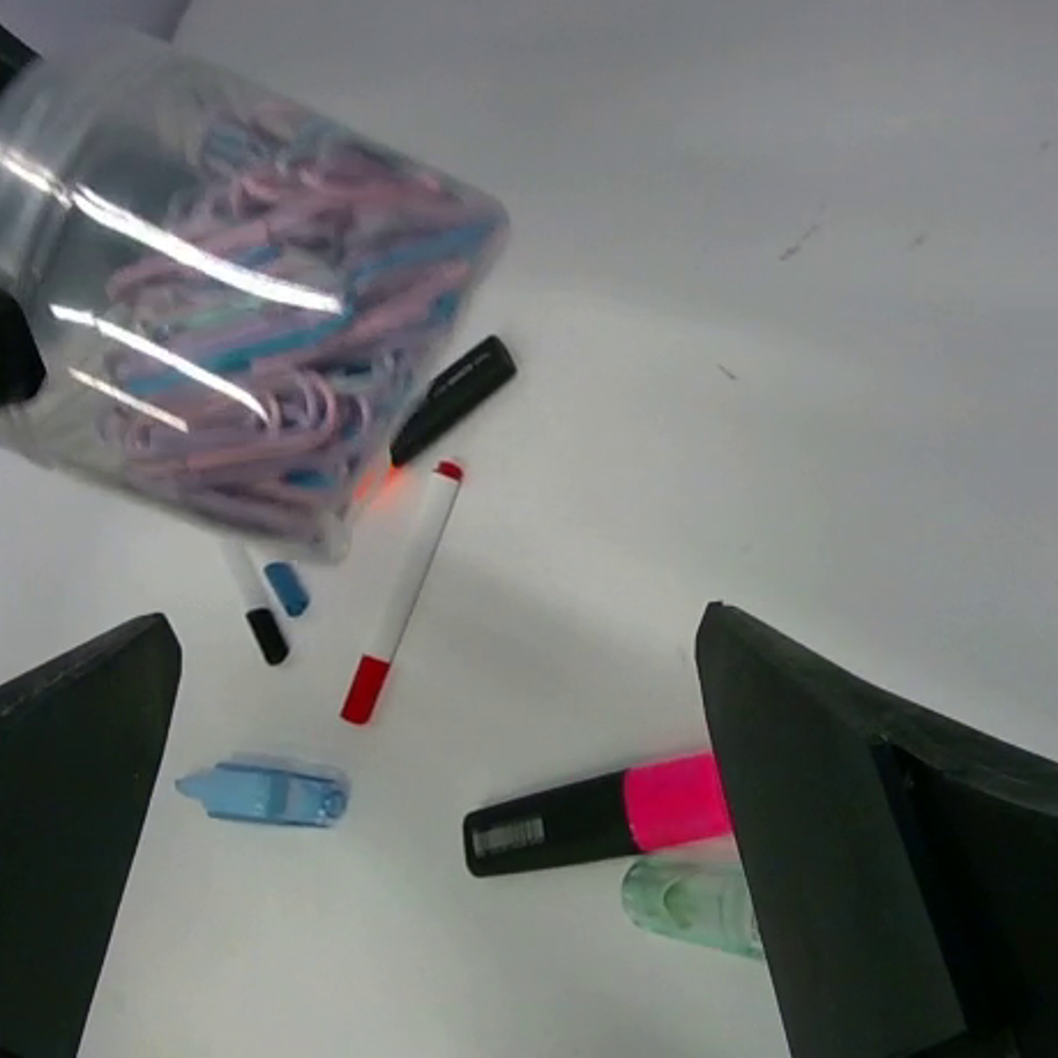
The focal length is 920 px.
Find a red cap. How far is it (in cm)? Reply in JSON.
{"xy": [367, 678], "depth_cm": 39.5}
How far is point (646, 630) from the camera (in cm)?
32.4
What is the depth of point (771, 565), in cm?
30.2
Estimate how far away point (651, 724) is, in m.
0.312
